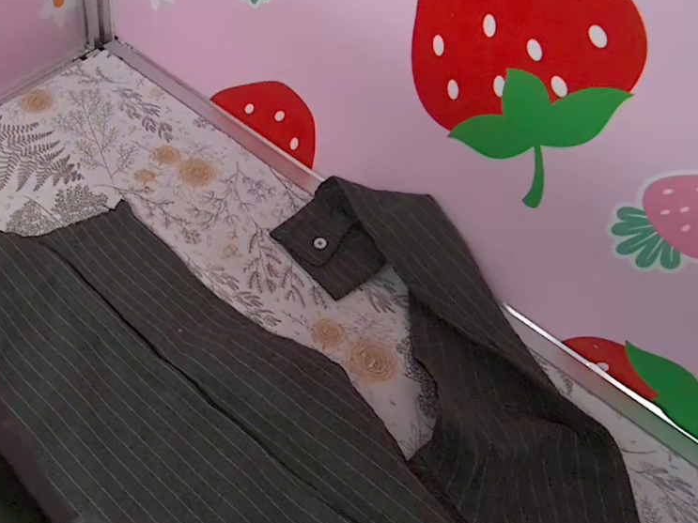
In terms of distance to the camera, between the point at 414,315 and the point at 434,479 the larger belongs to the point at 414,315.
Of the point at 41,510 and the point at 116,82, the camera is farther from the point at 116,82.
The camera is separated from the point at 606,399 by 61.0 centimetres.
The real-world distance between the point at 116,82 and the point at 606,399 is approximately 58.4 centimetres.
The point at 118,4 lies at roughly 76.7 centimetres from the camera.
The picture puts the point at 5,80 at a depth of 71.6 centimetres.
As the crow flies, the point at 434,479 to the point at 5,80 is 64.4 centimetres.
